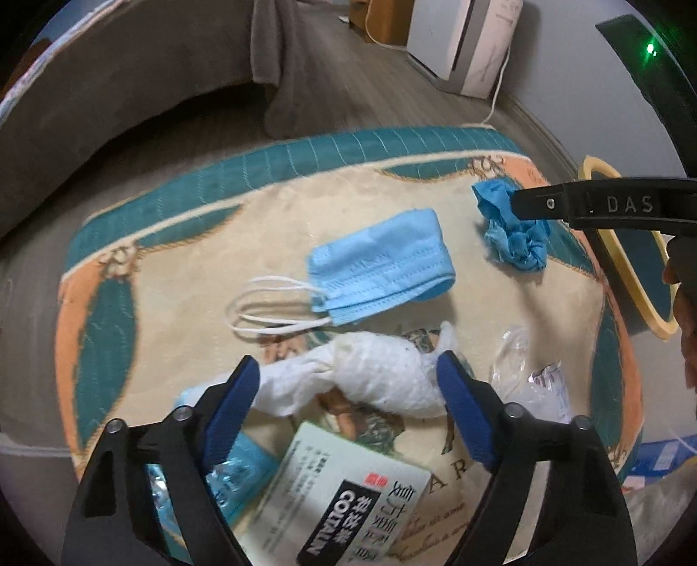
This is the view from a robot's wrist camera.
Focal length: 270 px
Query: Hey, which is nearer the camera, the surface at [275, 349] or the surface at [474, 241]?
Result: Pretty sure it's the surface at [275, 349].
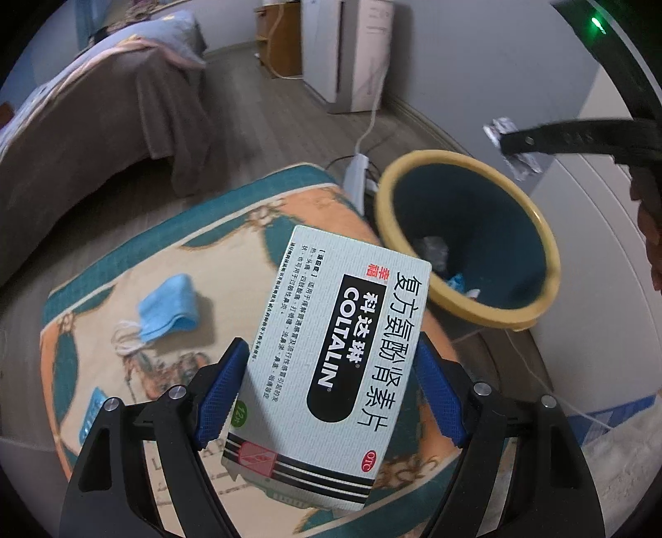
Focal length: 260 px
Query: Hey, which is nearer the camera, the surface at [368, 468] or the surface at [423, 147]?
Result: Pretty sure it's the surface at [368, 468].
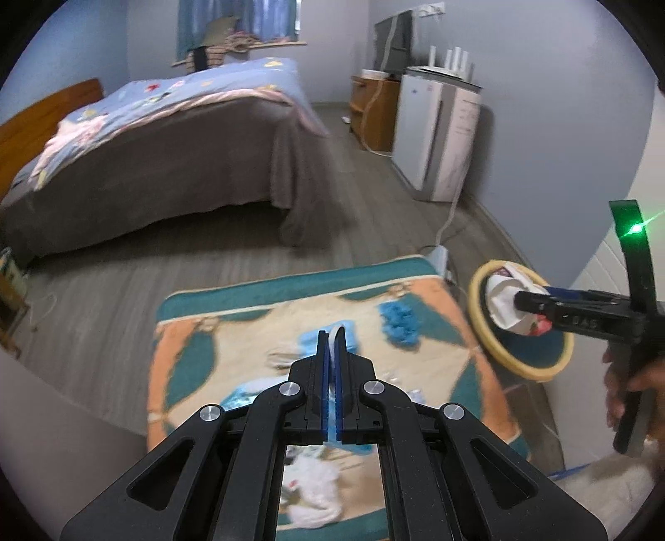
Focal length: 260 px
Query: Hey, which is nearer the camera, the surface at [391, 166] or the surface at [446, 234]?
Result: Pretty sure it's the surface at [446, 234].
